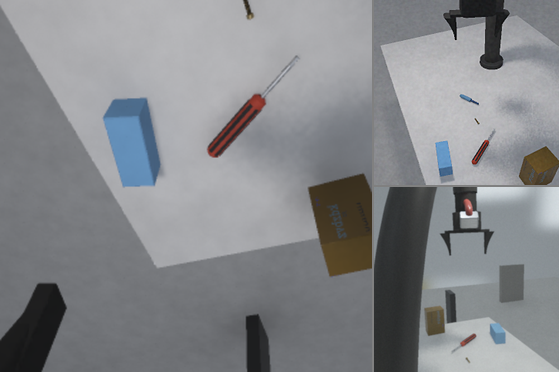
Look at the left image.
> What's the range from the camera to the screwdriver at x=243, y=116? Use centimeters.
around 36.4 cm
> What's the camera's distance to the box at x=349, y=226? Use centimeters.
around 35.3 cm
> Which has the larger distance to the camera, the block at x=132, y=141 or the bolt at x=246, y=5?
the block
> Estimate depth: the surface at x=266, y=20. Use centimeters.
around 32.4 cm
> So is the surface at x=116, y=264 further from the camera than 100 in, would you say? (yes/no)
no
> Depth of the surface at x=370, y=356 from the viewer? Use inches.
around 75.7 in
